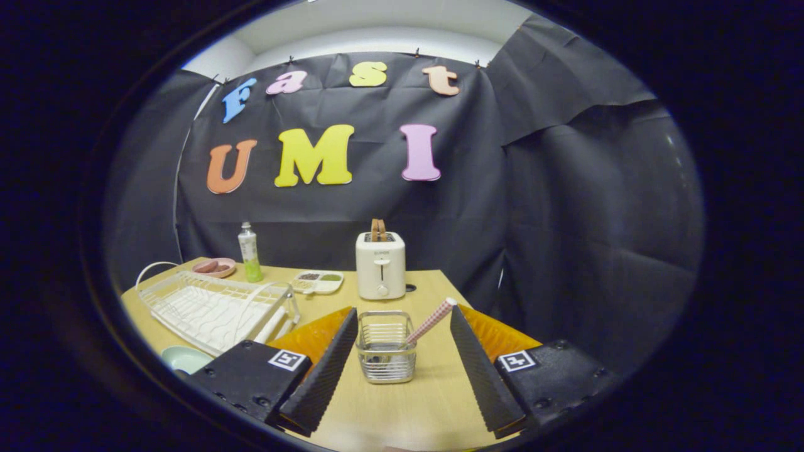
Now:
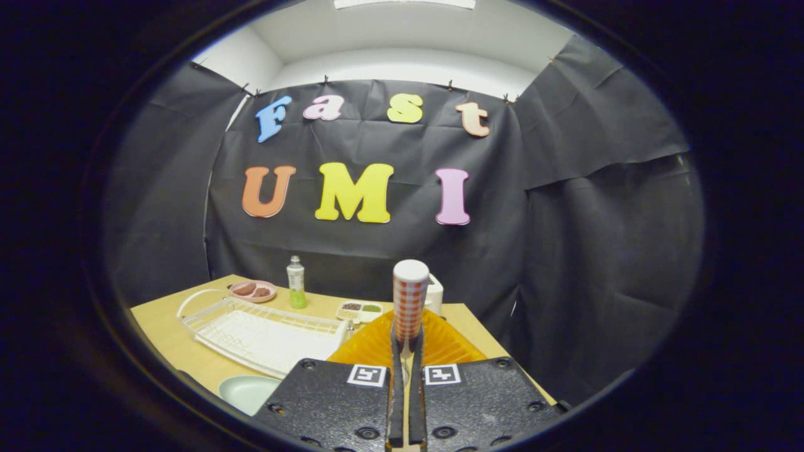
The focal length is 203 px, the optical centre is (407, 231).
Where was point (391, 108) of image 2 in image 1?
[353, 75]
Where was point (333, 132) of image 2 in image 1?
[294, 102]
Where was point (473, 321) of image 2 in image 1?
[449, 289]
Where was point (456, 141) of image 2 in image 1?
[423, 100]
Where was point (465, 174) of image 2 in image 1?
[432, 129]
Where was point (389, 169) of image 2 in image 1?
[350, 129]
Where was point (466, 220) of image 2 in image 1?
[436, 175]
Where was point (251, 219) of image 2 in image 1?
[215, 197]
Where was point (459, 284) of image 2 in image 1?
[435, 249]
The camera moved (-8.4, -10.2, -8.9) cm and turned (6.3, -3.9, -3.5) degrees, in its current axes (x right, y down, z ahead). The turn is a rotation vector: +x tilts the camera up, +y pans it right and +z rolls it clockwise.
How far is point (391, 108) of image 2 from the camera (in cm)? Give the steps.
Match in image 1: (353, 75)
Lens distortion: too large to triangulate
Depth ≈ 90.2 cm
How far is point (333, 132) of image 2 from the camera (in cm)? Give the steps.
Match in image 1: (294, 102)
Lens distortion: too large to triangulate
Depth ≈ 86.0 cm
